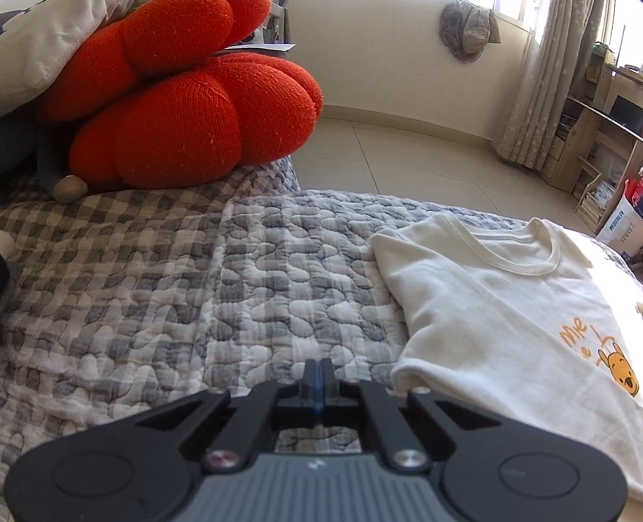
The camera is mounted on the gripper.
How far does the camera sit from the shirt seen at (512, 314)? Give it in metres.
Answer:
It's roughly 0.21 metres from the lens.
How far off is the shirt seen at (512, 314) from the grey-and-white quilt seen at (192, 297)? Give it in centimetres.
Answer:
24 centimetres
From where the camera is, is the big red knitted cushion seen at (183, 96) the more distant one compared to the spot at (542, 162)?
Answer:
Nope.
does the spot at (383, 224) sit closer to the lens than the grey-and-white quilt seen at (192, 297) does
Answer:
Nope.
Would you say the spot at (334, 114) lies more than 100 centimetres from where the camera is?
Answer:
Yep.
